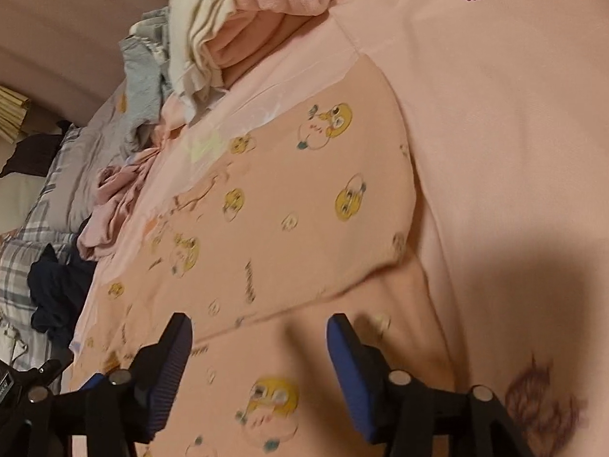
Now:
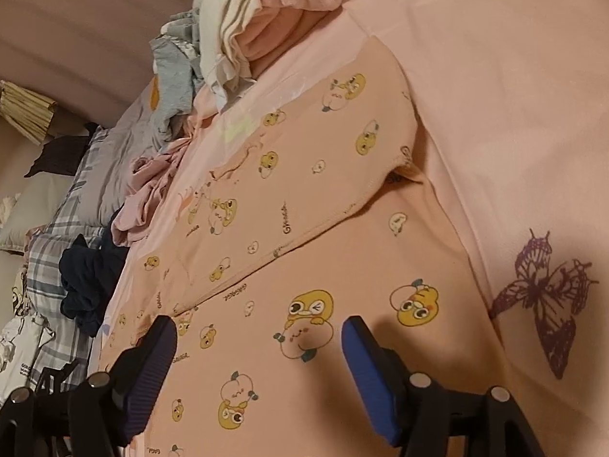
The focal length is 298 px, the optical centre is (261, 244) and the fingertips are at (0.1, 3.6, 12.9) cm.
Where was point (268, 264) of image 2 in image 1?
[231, 331]
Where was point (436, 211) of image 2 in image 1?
[425, 311]
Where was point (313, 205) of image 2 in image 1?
[281, 273]
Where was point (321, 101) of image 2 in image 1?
[298, 133]
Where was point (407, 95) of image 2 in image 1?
[405, 149]
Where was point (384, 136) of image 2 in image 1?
[371, 204]
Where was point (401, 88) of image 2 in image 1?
[399, 140]
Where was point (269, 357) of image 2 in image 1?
[231, 434]
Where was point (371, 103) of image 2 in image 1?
[357, 149]
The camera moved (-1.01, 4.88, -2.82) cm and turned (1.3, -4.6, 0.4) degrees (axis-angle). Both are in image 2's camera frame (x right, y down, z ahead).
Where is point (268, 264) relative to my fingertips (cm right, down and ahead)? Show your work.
Match in image 1: (231, 331)
Lens distortion: small
With the camera's turn undone = (231, 331) rotated by (-1.3, 4.6, -0.4) degrees = (256, 338)
Shift in y = 338 - 264 = 74 px
Pixels from centre = 338 - 244 = 94 px
Depth = (focal length · move down - pixels from centre · move ahead) / shift = (298 · 4.88 - 94 · (-2.82)) / 74 = (1454.24 - (-265.08)) / 74 = 1719.32 / 74 = 23.2 cm
Right of the camera = (x - centre x) · depth / focal length = (268 - 261) · 23.2 / 298 = 0.5 cm
Down from the camera = (y - centre y) · depth / focal length = (264 - 244) · 23.2 / 298 = 1.6 cm
Offset = (right, down, depth) - fingertips = (0.5, 1.6, 23.2) - (0.1, 3.6, 12.9) = (0.4, -2.0, 10.3) cm
Would the fingertips close on that exact spot? no
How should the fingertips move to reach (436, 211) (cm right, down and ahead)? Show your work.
Match in image 1: (425, 311)
Lens distortion: too large to triangulate
Estimated depth ≈ 12.8 cm
Right of the camera ≈ 8.7 cm
Down from the camera ≈ -1.6 cm
Offset = (right, down, depth) - fingertips = (8.7, -1.6, 12.8) - (0.1, 3.6, 12.9) = (8.6, -5.2, -0.1) cm
Would the fingertips close on that exact spot? no
